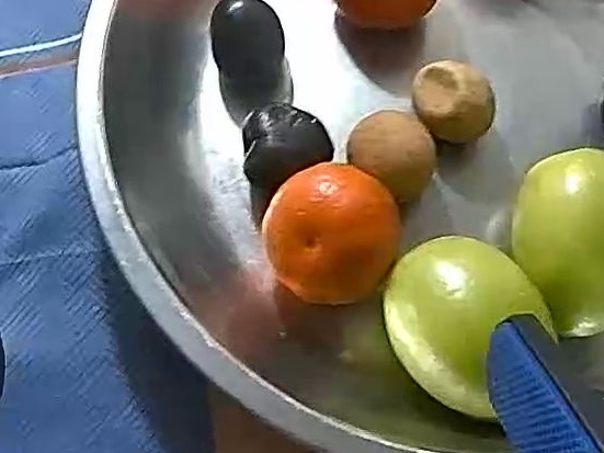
Measure the width of the small brown rough-skinned round fruit at column 453, row 95 from the image. Maybe 1.0 inches.
From this vantage point, how far off is the small brown rough-skinned round fruit at column 453, row 95? Close to 7.6 inches.
